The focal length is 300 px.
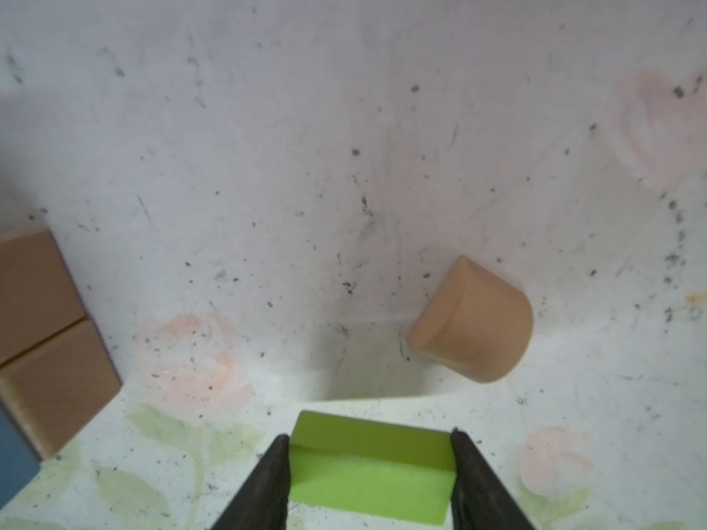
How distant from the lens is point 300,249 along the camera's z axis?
0.100 m

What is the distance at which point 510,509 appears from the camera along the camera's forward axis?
0.059m

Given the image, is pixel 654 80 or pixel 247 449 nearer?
pixel 654 80

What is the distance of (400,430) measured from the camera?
8.9 centimetres

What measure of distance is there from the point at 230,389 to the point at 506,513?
3.92 inches

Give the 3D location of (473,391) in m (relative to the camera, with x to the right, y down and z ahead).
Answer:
(0.049, 0.048, 0.115)

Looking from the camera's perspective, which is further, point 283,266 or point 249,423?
point 249,423

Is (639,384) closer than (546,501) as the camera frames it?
Yes

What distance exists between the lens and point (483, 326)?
0.288 ft

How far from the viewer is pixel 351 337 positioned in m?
0.109

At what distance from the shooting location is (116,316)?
0.357 ft

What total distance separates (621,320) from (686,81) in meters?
0.073

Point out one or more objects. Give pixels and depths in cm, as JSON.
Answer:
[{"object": "tan half-round block", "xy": [473, 321], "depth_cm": 8.8}, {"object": "green block", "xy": [371, 468], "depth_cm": 8.3}]

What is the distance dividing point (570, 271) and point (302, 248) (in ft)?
0.305

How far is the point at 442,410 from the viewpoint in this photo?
0.388ft

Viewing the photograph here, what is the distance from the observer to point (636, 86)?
3.25 inches

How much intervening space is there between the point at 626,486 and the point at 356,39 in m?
0.209

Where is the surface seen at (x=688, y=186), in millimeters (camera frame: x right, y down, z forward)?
(107, -24, 90)
